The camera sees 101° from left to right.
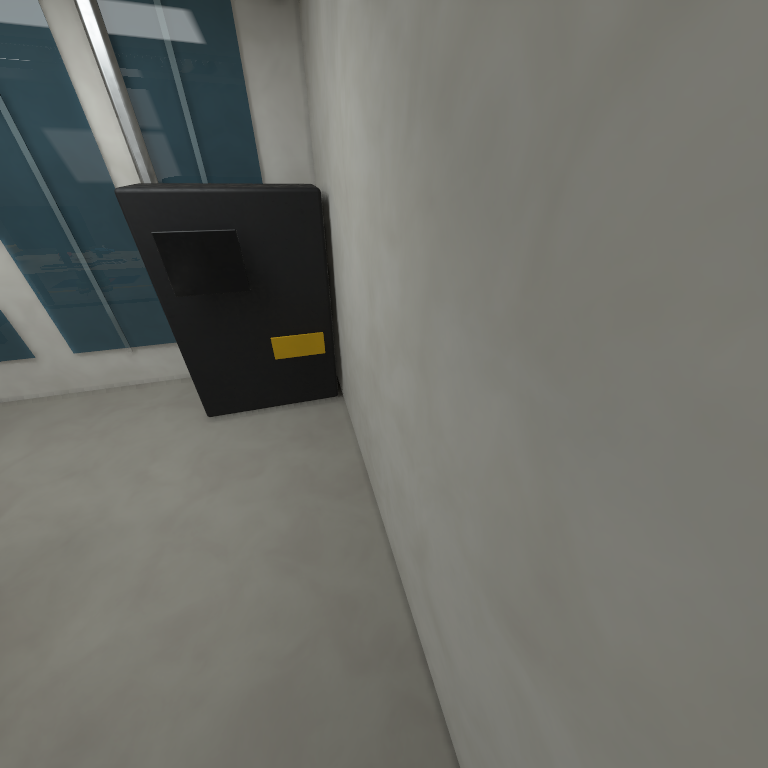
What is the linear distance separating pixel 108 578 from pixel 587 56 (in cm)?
279.4

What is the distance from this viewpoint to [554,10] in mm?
387

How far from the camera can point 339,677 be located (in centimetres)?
149.0

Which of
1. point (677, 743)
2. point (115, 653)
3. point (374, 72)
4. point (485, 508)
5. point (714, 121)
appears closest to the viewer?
point (714, 121)

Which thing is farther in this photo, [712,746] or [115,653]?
[115,653]

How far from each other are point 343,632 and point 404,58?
7.544 ft

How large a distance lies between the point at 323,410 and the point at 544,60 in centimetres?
286.3

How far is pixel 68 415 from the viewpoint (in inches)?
116.06

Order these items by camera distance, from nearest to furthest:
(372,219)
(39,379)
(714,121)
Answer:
1. (714,121)
2. (372,219)
3. (39,379)

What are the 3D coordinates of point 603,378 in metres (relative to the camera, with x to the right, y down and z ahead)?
(0.281, -0.007, 0.400)

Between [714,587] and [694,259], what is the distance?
328mm

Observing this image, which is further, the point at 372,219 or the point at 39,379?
the point at 39,379

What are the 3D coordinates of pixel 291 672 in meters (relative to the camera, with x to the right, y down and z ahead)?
(-0.445, 1.388, 1.502)

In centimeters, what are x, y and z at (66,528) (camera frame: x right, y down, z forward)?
(-209.5, 95.4, 205.9)

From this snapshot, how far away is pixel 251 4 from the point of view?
213.3cm

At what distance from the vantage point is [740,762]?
1.047 feet

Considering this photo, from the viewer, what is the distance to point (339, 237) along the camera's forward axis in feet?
6.771

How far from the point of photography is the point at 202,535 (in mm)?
2037

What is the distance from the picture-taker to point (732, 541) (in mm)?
297

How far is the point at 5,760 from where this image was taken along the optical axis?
4.164 ft

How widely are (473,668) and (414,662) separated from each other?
75.8 cm

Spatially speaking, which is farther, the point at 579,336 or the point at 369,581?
the point at 369,581

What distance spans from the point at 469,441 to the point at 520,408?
0.230 metres
